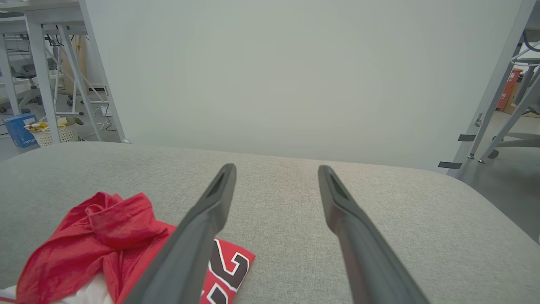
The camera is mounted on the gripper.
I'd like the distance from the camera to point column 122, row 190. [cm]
34.3 centimeters.
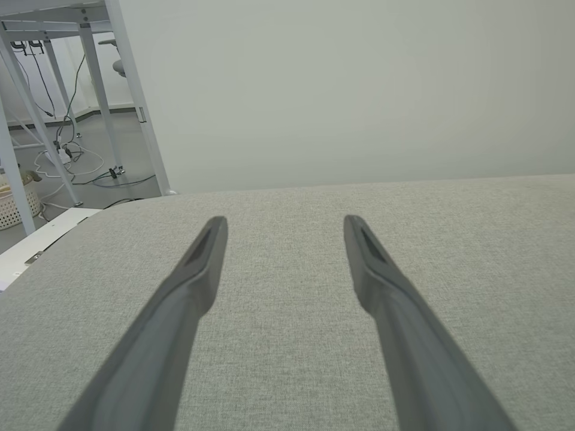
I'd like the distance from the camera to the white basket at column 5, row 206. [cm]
107.7 centimeters.
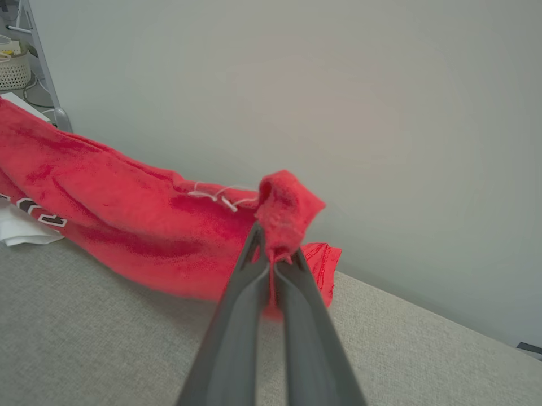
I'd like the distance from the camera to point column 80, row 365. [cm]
19.1 centimeters.
